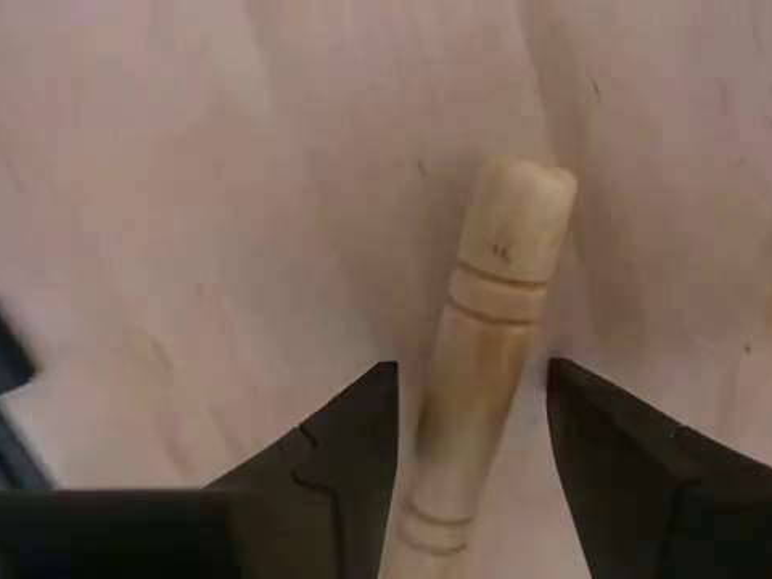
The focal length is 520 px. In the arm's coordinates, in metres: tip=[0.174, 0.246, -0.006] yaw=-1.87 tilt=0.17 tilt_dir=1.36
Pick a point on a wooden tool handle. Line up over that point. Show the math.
Wooden tool handle: pixel (483, 338)
Where the gripper would land: (476, 381)
Offset right in the image ≈ 0.002 m
Offset up in the image ≈ 0.017 m
Image right, in the arm's axes = (cos(yaw), sin(yaw)) = (cos(-1.87), sin(-1.87)) = (-0.295, -0.956)
Image up, in the arm's axes = (-sin(yaw), cos(yaw)) = (0.956, -0.295)
Move = offset right · image right + offset up · image up = 0.002 · (-0.295, -0.956) + 0.017 · (0.956, -0.295) = (0.016, -0.007) m
Goal = tip + move = (0.174, 0.246) + (0.016, -0.007) = (0.190, 0.239) m
Length of the move = √(0.016² + (-0.007)²) = 0.017 m
Already lined up (within 0.02 m)? 0.017 < 0.02, so yes
